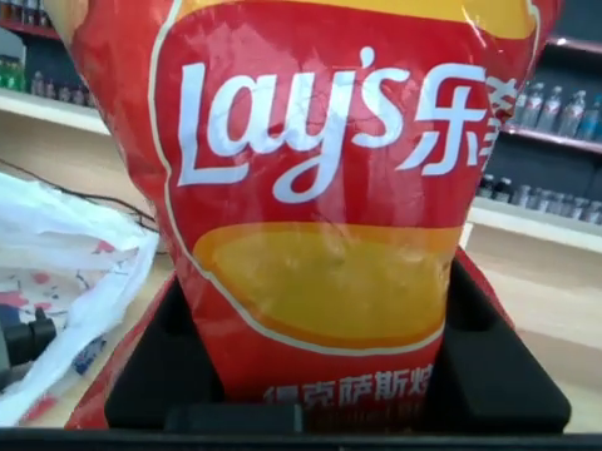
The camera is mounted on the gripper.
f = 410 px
> More than 10 cm between the camera and the packet at (315,238)?
Nope
> Please tell me the depth of the point at (114,285) as seen from the camera. Answer in cm.
36.9
> Where along the depth axis is the point at (247,125), counting from the camera, in cm?
6.0
> Can you tell how far the point at (343,263) is from the camera, in cm?
6.7
